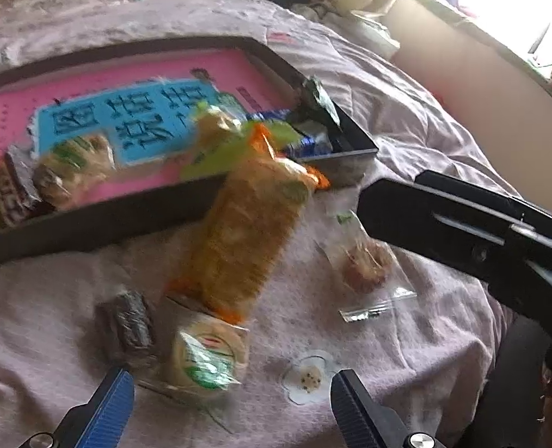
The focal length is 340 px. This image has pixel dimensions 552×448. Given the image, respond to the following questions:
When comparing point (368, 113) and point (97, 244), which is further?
point (368, 113)

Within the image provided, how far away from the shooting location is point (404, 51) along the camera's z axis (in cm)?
155.6

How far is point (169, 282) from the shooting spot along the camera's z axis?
0.164 m

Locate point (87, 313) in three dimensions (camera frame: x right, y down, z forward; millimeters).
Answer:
(-93, 42, 143)

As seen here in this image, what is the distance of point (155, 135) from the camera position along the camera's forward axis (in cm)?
23.5

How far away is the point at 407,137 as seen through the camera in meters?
0.382

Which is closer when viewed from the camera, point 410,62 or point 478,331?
point 478,331

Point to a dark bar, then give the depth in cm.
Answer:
(128, 327), 13.3 cm

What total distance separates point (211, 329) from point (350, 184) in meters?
0.169

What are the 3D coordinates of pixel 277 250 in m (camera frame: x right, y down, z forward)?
(0.001, 0.013, 0.169)

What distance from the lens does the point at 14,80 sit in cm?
23.5

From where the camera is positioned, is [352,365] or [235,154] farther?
[235,154]

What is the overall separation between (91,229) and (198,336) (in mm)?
81

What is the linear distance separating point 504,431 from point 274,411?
0.173 meters

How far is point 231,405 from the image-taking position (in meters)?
0.137

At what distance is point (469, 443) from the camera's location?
0.178 meters

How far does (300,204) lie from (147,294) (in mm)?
91

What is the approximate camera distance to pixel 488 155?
1.385 metres
